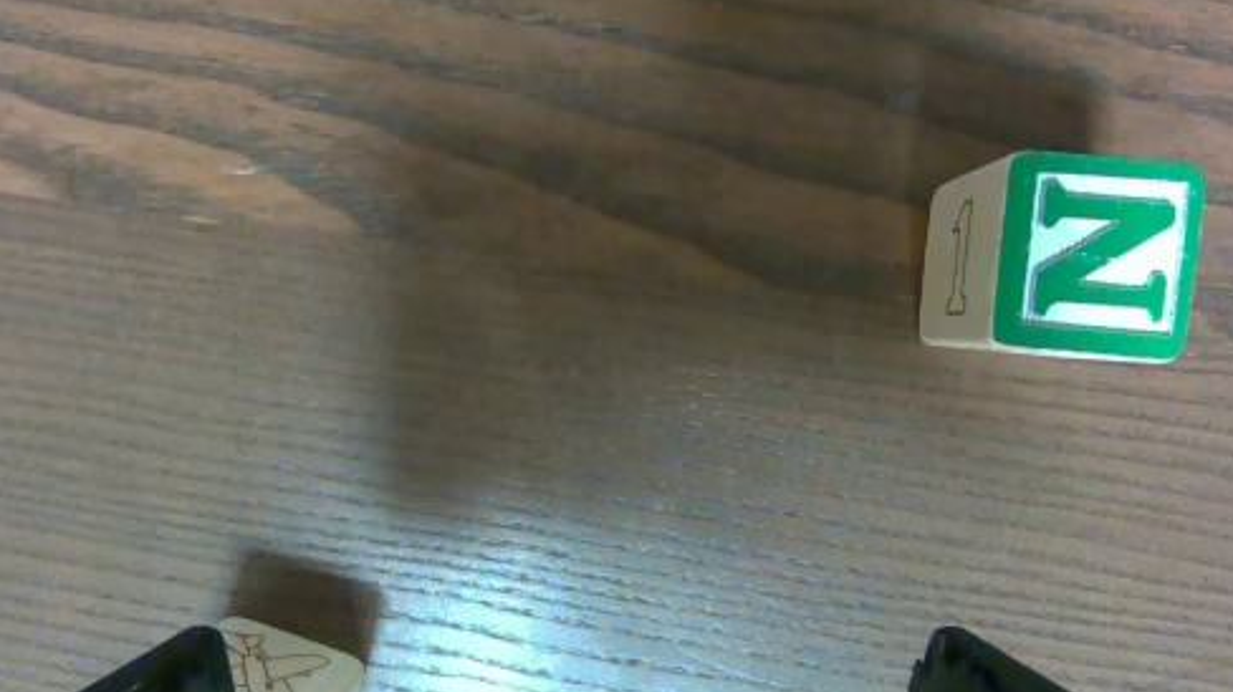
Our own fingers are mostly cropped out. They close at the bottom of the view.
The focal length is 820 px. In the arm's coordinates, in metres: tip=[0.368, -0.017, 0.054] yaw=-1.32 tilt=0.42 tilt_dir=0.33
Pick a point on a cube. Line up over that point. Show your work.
Cube: pixel (1062, 233)
Where the gripper would land: (574, 551)
Error right in the image ≈ 0.073 m
Error up in the image ≈ 0.057 m
Image right, in the arm's axes = (cos(yaw), sin(yaw)) = (cos(-1.32), sin(-1.32)) = (0.248, -0.969)
Image up, in the arm's axes = (-sin(yaw), cos(yaw)) = (0.969, 0.248)
Move = error right × image right + error up × image up = 0.073 × (0.248, -0.969) + 0.057 × (0.969, 0.248) = (0.073, -0.057) m
New position = tip + move = (0.368, -0.017) + (0.073, -0.057) = (0.441, -0.074) m
Distance to move = √(0.073² + (-0.057)²) = 0.093 m
Already lined up (within 0.02 m)? 0.093 ≥ 0.02, so no
